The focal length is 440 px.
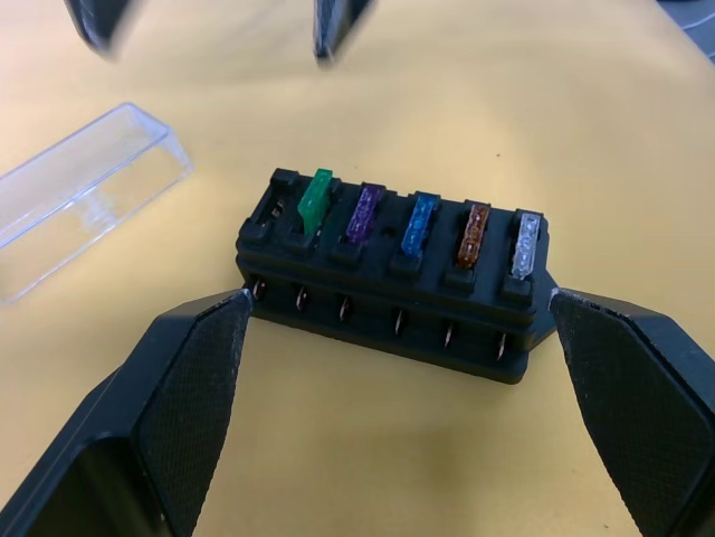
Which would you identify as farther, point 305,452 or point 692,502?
point 305,452

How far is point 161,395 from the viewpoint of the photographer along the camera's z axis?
0.203 ft

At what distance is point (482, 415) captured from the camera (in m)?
0.13

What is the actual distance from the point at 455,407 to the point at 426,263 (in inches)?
1.72

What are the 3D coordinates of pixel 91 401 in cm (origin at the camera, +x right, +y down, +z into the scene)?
(-3.7, 1.8, 6.1)

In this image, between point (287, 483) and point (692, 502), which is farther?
point (287, 483)

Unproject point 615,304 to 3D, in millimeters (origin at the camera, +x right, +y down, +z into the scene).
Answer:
(48, 7, 82)

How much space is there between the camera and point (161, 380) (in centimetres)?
6.3

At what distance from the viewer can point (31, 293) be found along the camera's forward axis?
0.16 m

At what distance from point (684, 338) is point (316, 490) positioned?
0.302 ft

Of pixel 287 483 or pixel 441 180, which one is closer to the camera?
pixel 287 483

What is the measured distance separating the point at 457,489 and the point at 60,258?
0.529ft

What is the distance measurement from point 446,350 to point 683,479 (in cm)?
7.5

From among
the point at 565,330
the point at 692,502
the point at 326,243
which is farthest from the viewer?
the point at 326,243

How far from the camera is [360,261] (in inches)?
5.15

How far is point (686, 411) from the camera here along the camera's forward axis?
2.36 inches

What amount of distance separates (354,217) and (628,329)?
0.272ft

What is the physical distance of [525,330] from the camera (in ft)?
0.40

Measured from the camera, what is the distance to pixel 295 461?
12.1 centimetres

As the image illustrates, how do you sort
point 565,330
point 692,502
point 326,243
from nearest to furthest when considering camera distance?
1. point 692,502
2. point 565,330
3. point 326,243

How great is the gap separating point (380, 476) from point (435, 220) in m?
0.08

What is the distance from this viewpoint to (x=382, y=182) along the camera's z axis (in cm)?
18.2

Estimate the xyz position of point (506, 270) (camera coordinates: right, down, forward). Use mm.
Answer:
(42, 0, 124)
